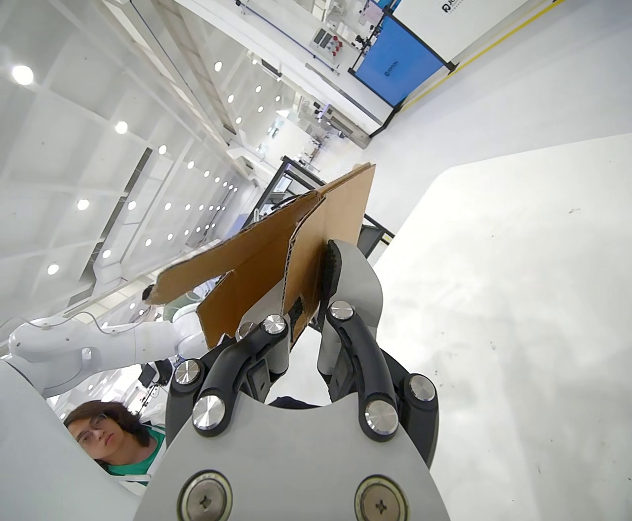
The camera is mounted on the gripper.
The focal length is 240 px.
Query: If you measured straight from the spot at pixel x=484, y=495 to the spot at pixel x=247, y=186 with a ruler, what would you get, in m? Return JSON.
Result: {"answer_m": 6.49}
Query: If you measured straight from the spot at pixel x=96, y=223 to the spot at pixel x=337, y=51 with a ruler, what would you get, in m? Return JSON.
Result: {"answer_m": 4.86}
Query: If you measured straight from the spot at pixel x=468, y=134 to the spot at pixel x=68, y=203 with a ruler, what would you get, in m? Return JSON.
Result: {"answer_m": 5.00}
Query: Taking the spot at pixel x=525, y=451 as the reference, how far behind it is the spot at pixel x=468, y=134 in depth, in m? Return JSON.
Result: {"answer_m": 1.51}
